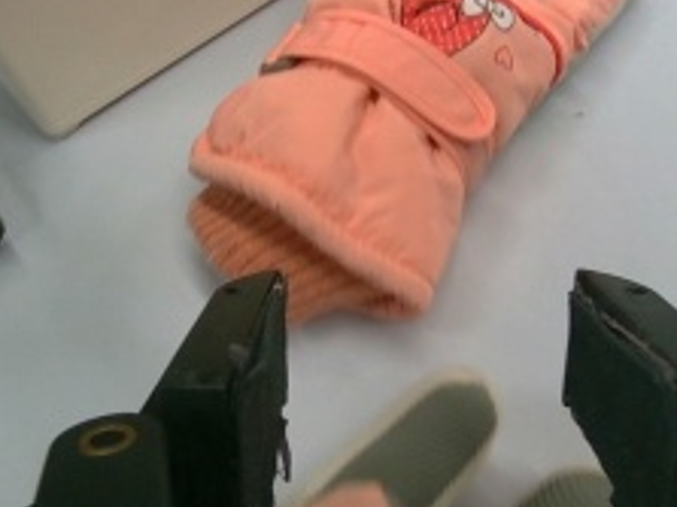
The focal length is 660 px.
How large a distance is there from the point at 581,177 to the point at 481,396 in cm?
8.7

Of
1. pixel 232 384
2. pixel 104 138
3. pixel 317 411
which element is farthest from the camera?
pixel 104 138

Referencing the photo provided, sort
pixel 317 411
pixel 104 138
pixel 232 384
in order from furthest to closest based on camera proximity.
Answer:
pixel 104 138 > pixel 317 411 > pixel 232 384

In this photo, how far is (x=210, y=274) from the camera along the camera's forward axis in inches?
8.76

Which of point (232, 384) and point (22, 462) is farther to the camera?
point (22, 462)

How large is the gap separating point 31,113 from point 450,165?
16.4 centimetres

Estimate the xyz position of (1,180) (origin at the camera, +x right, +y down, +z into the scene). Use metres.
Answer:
(-0.128, -0.027, 0.259)

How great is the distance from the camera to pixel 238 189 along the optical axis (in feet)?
0.60

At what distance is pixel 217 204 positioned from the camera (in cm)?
19.6

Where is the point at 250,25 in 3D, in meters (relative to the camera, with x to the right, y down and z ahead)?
(-0.037, -0.096, 0.286)

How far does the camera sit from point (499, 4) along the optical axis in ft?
0.68

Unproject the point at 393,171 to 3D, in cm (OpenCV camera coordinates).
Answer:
(1.5, -2.2, 18.3)

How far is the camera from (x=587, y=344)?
94 mm

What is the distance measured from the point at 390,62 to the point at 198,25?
115mm

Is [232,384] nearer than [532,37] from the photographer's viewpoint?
Yes

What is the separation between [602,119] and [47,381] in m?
0.21

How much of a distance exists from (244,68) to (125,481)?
23.4 cm

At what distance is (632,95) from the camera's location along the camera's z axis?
9.31 inches

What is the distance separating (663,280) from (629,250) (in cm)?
1.4

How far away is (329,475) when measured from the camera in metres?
0.18

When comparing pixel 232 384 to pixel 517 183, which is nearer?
pixel 232 384

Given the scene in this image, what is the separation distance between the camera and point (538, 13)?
21.8cm

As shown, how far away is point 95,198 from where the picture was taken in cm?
24.8
